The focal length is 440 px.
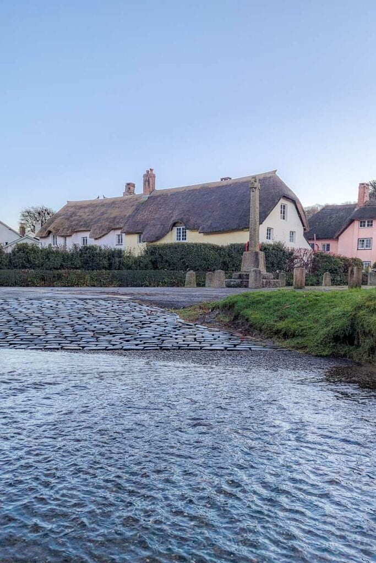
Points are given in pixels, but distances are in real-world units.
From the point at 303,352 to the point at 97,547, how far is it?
4547mm

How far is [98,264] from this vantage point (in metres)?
26.6

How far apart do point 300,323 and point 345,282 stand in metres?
24.4

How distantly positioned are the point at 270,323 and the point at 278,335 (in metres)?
0.38

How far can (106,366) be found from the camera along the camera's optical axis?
4.86m

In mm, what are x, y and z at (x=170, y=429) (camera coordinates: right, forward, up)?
(-114, 2932, -989)

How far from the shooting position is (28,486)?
2170 mm

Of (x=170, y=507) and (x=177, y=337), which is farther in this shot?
(x=177, y=337)

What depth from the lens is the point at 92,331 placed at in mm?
7402

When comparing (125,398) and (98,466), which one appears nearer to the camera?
(98,466)

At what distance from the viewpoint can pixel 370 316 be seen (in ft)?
18.0

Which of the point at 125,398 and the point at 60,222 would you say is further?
the point at 60,222

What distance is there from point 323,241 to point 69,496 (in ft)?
172

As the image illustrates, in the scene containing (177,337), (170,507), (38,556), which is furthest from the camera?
(177,337)

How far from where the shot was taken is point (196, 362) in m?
5.16

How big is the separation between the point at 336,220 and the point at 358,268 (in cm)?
4096

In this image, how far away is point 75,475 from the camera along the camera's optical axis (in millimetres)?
2277

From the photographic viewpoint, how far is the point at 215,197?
1523 inches

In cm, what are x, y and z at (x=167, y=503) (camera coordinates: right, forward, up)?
(-10, 203, -103)

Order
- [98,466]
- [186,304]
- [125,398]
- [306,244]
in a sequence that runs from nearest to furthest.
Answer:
[98,466], [125,398], [186,304], [306,244]

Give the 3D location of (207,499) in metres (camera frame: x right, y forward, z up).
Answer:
(0.09, 2.07, -1.03)

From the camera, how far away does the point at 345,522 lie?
1936 mm

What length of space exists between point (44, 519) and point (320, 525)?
1.20 meters
